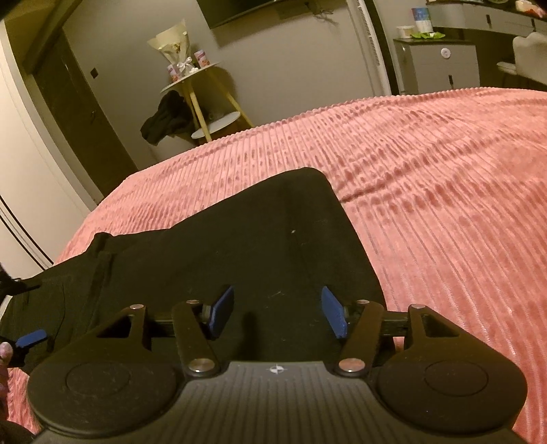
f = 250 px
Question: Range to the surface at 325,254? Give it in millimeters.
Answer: 174 millimeters

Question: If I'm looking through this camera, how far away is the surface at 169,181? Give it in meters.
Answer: 0.488 meters

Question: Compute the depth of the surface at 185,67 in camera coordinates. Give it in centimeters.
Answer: 135.5 centimeters

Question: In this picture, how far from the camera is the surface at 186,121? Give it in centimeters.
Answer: 169.9 centimeters

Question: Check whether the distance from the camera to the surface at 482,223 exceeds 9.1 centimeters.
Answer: Yes

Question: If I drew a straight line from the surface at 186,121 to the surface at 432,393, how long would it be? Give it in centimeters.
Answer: 198.8 centimeters

